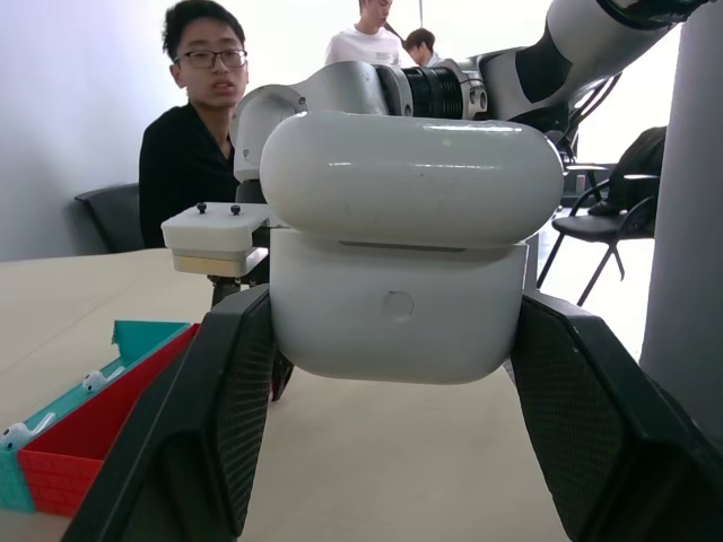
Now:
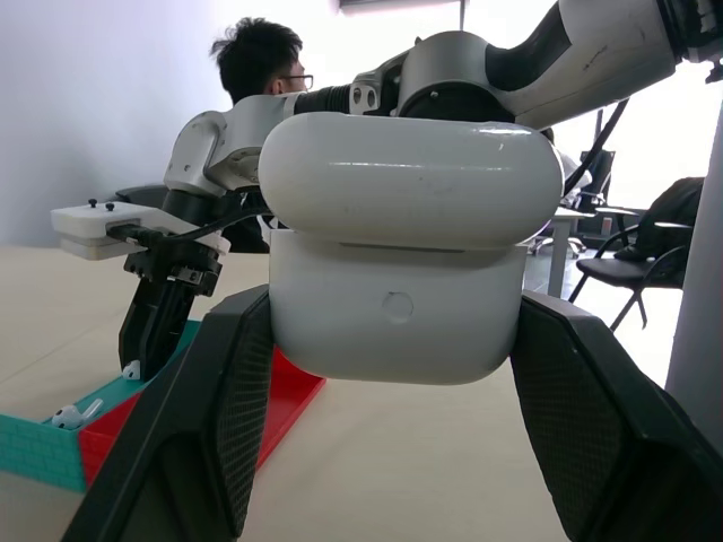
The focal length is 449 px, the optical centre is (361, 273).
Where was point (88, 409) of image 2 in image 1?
[38, 424]
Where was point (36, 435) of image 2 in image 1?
out of view
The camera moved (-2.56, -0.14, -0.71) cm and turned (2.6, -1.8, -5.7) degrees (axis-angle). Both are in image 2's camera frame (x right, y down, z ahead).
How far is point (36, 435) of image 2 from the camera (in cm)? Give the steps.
Same point in image 1: out of view, so can't triangulate
Estimated depth ≈ 25.6 cm
